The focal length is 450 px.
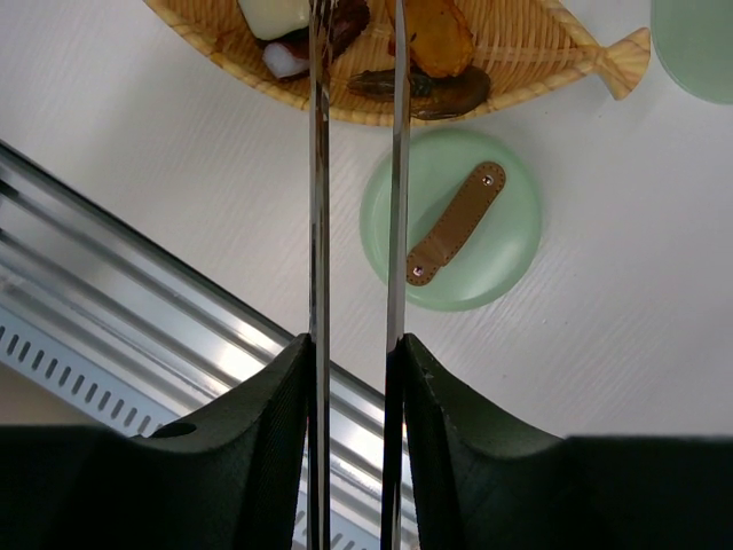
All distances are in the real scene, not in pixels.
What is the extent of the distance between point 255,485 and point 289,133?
0.799 ft

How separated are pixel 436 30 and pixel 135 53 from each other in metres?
0.18

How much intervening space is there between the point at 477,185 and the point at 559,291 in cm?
9.4

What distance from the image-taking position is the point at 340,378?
1.015 feet

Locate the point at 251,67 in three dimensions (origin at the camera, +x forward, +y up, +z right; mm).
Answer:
(240, 114, -62)

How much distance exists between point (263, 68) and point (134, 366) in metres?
0.22

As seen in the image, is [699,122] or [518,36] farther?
[699,122]

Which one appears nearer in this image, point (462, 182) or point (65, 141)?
point (462, 182)

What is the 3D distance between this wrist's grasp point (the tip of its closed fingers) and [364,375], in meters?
0.16

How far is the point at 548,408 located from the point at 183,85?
1.031 ft

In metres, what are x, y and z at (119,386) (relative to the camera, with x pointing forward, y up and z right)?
(0.318, -0.077, -0.176)

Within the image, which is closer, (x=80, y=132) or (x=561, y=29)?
(x=561, y=29)

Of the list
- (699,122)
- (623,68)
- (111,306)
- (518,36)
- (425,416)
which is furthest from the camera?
(111,306)

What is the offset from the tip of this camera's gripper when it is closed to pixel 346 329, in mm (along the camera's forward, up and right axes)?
(150, -14, -9)

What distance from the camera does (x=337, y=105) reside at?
0.793 feet

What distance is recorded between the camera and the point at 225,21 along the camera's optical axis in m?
0.25

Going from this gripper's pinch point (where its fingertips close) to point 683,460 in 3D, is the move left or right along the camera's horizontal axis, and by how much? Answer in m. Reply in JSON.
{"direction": "right", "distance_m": 0.027}

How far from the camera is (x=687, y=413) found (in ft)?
0.97

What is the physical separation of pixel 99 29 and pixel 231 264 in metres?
0.16

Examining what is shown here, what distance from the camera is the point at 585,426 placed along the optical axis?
30.4 cm

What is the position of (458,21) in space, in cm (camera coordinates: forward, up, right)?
(22.2, 12.9, 4.6)

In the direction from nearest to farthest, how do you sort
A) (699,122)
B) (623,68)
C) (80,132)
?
(623,68) → (699,122) → (80,132)

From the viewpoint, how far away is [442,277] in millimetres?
264

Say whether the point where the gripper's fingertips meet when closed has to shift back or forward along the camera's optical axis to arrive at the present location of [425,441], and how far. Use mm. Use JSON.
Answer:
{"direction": "back", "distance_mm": 63}

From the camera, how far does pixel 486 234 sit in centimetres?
25.7

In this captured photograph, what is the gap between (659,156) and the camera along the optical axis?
26.3 cm

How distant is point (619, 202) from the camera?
27.0 centimetres
